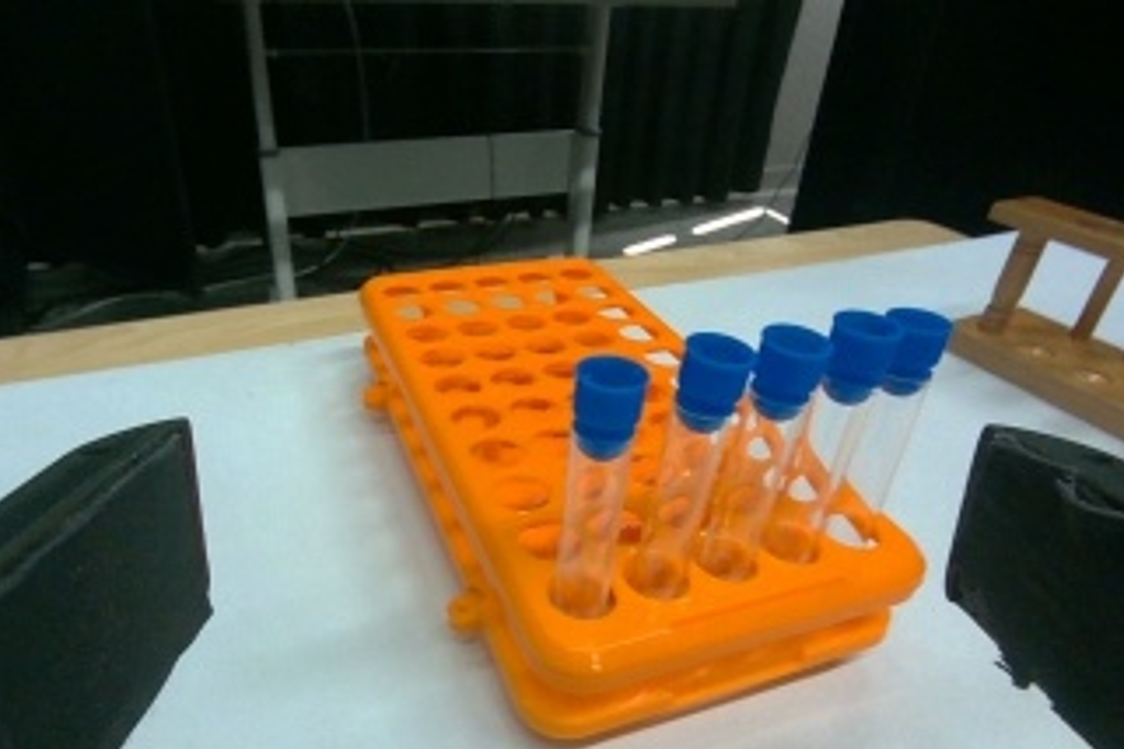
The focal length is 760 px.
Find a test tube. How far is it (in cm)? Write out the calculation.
Location: (611, 376)
Endpoints: (570, 484), (626, 490)
Apparent span = √((626 − 570)² + (490 − 484)²) = 56 px
Actual span ≈ 1.3 cm
Distance from the camera = focal length × actual span ÷ apparent span = 760 × 1.3 ÷ 56 = 17.6 cm
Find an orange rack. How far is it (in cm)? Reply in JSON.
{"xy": [484, 330], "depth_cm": 33.9}
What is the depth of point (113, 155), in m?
1.525
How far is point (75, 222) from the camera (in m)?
1.680
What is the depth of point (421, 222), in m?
2.335
